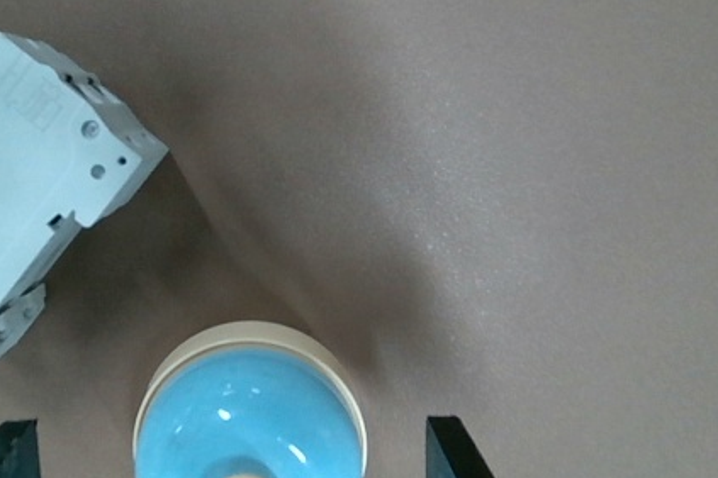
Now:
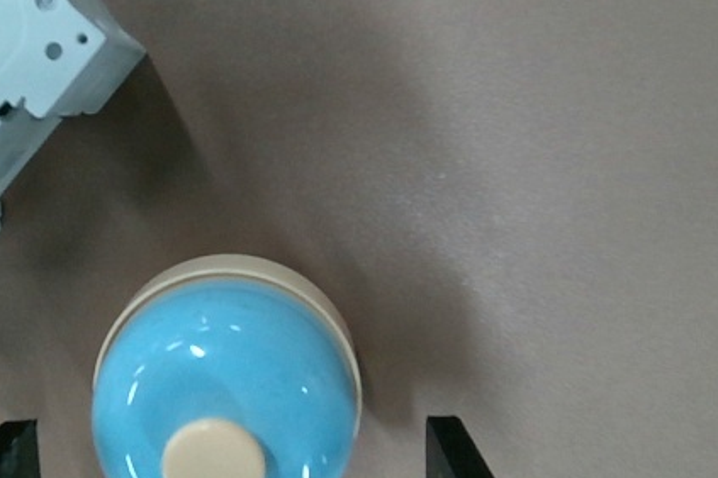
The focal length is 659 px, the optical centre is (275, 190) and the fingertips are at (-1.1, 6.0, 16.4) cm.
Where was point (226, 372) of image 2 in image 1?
[250, 431]
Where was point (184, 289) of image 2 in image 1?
[210, 357]
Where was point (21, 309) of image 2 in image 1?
[64, 369]
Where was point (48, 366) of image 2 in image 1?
[90, 423]
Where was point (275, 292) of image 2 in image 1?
[289, 357]
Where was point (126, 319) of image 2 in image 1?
[161, 383]
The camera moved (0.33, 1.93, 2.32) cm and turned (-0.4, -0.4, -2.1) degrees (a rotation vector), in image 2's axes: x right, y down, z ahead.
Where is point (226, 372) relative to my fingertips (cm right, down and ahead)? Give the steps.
Match in image 1: (250, 431)
Lens distortion: small
Corrected for the turn = (250, 431) rotated by (0.4, 0.4, 2.1) degrees = (246, 425)
Parallax in y = 425 - 372 = 53 px
Pixels from centre = 425 - 190 = 235 px
Depth = (focal length * move down - pixels from centre * move ahead) / parallax = (659 * 1.93 - 235 * 2.32) / 53 = (1271.87 - 545.2) / 53 = 726.67 / 53 = 13.7 cm
Right of the camera = (x - centre x) * depth / focal length = (226 - 275) * 13.7 / 659 = -1.0 cm
Down from the camera = (y - centre y) * depth / focal length = (372 - 190) * 13.7 / 659 = 3.8 cm
Offset = (right, down, depth) - fingertips = (-1.0, 3.8, 13.7) - (-1.1, 6.0, 16.4) = (0.1, -2.2, -2.7) cm
Between the fingers? no
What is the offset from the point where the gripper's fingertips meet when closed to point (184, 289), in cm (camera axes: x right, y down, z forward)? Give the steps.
Match in image 1: (210, 357)
Lens distortion: small
Corrected for the turn = (210, 357) rotated by (0.4, 0.4, 2.1) degrees = (209, 350)
Parallax in y = 350 - 289 = 61 px
Pixels from centre = 350 - 190 = 160 px
Depth = (focal length * move down - pixels from centre * move ahead) / parallax = (659 * 1.93 - 160 * 2.32) / 61 = (1271.87 - 371.2) / 61 = 900.67 / 61 = 14.8 cm
Right of the camera = (x - centre x) * depth / focal length = (184 - 275) * 14.8 / 659 = -2.0 cm
Down from the camera = (y - centre y) * depth / focal length = (289 - 190) * 14.8 / 659 = 2.2 cm
Offset = (right, down, depth) - fingertips = (-2.0, 2.2, 14.8) - (-1.1, 6.0, 16.4) = (-0.9, -3.8, -1.6) cm
Between the fingers? no
